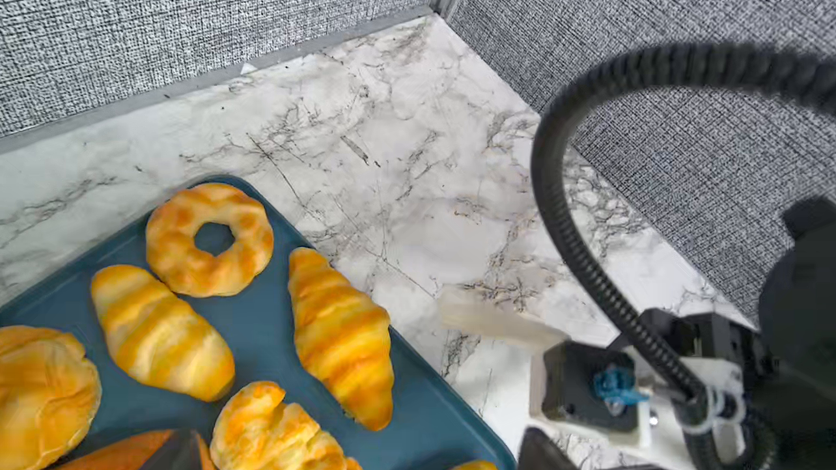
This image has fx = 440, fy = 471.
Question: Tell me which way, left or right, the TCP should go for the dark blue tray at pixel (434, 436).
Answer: right

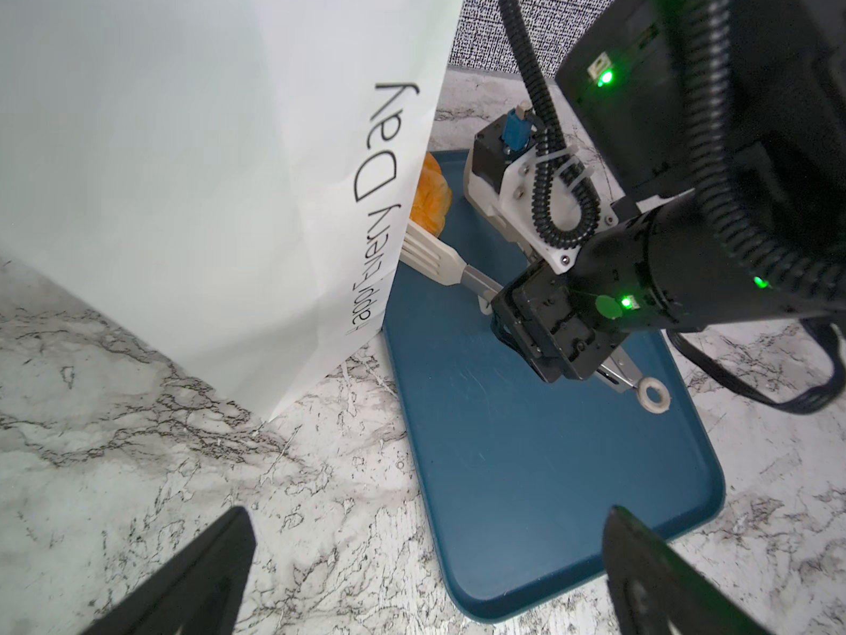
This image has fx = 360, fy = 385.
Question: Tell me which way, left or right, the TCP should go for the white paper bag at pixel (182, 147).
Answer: left

